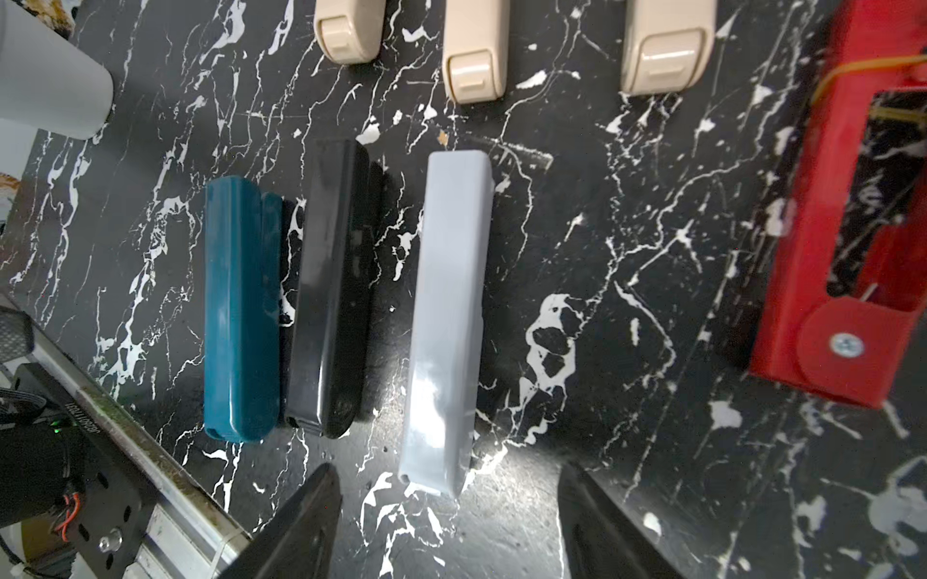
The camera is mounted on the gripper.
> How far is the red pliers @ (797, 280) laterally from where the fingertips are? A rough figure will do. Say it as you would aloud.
Right by twelve centimetres
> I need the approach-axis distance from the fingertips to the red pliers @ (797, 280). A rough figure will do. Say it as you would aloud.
Four centimetres
